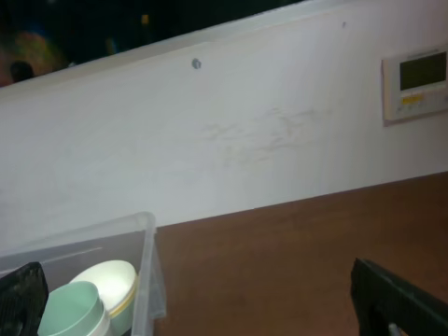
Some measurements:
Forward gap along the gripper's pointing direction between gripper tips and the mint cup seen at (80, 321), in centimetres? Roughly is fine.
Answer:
approximately 14 centimetres
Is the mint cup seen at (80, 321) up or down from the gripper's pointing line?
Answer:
down
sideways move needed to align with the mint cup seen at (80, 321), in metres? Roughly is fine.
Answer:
left by 0.11 metres
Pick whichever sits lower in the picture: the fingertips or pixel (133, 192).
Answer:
the fingertips
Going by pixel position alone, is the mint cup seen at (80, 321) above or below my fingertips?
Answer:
below
